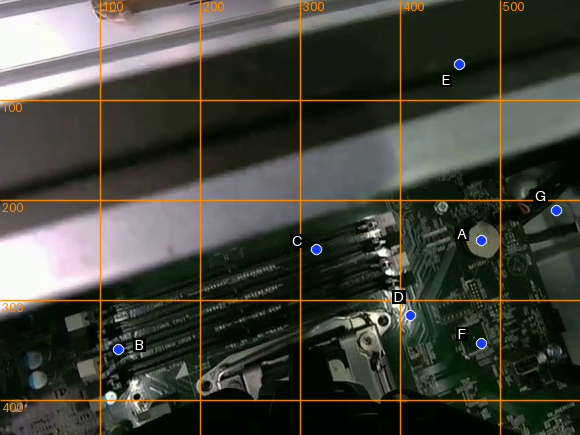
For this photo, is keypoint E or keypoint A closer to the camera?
keypoint E
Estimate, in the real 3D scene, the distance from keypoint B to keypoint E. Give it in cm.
17.7
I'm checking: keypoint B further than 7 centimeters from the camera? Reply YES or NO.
YES
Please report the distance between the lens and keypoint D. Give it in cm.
18.9
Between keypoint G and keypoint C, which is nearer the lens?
keypoint C
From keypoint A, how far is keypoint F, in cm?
5.6
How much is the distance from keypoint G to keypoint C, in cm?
16.1
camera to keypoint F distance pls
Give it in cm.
19.3
